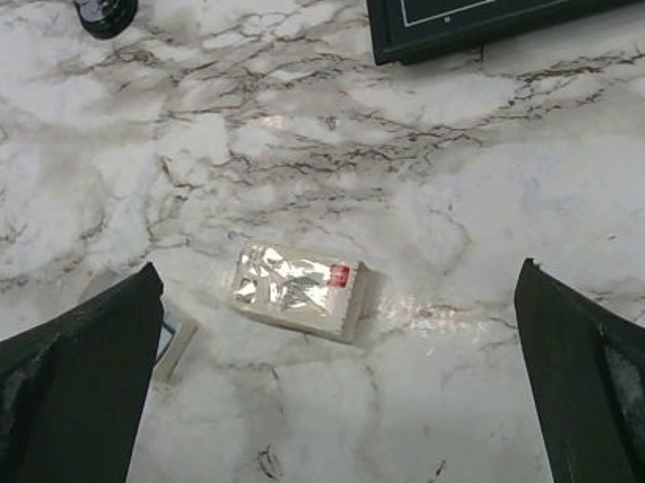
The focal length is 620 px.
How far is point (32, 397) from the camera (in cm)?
9.1
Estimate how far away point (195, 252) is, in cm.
29.3
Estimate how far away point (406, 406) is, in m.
0.239
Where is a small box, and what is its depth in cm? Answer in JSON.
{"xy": [301, 290], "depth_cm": 25.1}
